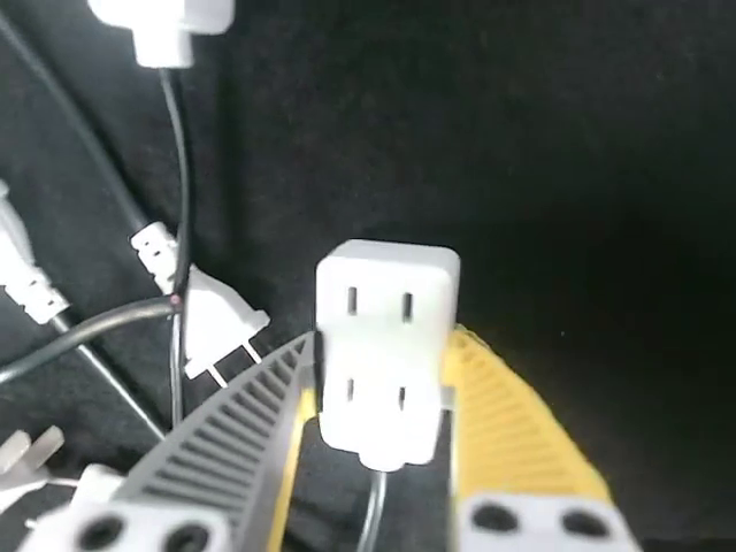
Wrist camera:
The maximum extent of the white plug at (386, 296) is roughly 6 centimetres.
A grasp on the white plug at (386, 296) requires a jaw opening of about 3 centimetres.
